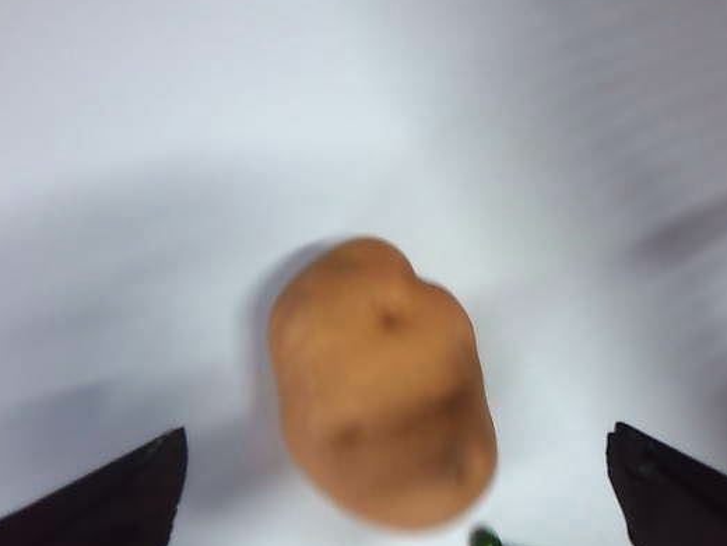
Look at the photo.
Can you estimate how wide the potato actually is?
About 6.4 cm
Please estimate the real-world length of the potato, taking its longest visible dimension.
About 9.1 cm
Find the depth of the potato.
About 17.9 cm
